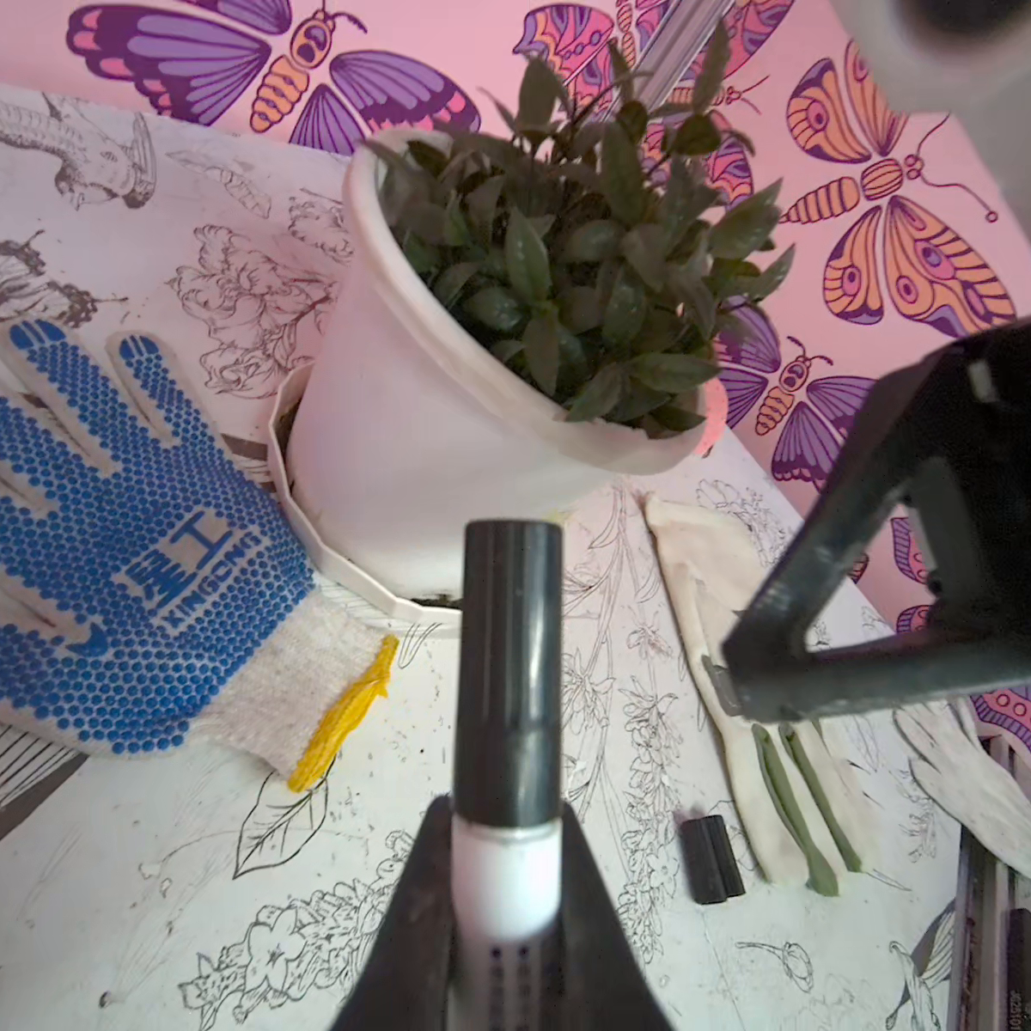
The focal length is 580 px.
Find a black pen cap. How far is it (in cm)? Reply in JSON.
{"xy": [509, 760], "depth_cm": 6.7}
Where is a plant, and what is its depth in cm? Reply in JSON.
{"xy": [578, 263], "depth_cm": 19.2}
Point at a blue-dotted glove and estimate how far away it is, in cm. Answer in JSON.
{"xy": [172, 635], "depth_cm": 21.5}
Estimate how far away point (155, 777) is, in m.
0.19
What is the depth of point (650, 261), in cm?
16.9
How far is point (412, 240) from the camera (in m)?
0.19
